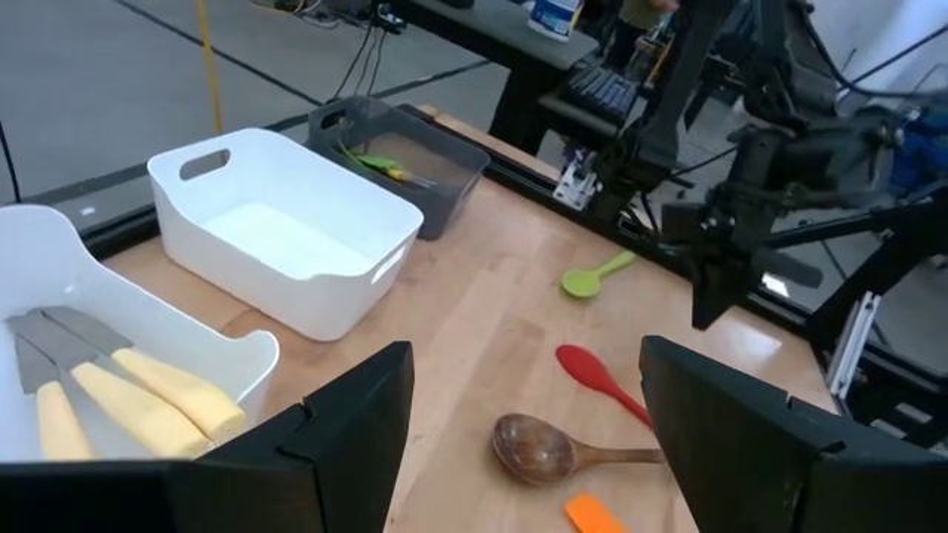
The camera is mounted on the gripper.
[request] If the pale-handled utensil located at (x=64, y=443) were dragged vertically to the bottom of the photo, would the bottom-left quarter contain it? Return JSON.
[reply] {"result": "yes"}
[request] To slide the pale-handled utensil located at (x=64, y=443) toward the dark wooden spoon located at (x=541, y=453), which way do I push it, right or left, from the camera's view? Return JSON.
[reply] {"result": "right"}
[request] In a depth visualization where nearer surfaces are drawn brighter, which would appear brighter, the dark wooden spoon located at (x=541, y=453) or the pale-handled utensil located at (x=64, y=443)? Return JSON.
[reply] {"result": "the pale-handled utensil"}
